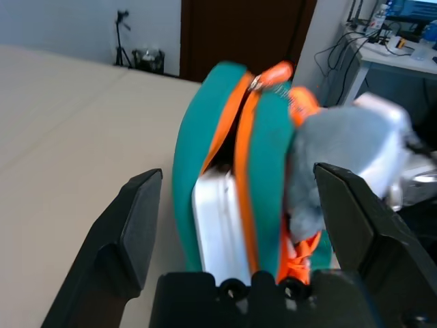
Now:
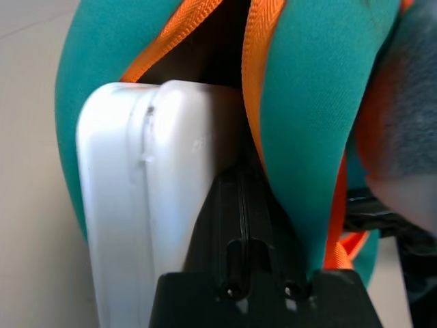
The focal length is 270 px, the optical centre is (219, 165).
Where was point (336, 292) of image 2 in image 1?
on the gripper
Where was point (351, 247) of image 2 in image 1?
[311, 242]
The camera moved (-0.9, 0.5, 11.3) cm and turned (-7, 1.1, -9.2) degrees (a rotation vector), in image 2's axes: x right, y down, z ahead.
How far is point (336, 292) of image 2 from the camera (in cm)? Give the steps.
Match in image 1: it moves with the camera, so can't triangulate
Depth by eye ≈ 6.2 cm
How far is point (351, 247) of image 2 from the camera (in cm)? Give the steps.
Match in image 1: (311, 242)
Lens distortion: small
Without the rotation = (311, 242) rotated by (7, -1.1, 9.2) degrees = (292, 220)
Shift in x = 292 - 351 = -59 px
Pixels from centre = 292 - 219 = 73 px
Depth = (focal length × move right - pixels from centre × move ahead) / shift = (270 × (-0.9) - 73 × 11.3) / (-59) = (-243 - 824.9) / (-59) = -1067.9 / (-59) = 18.1 cm
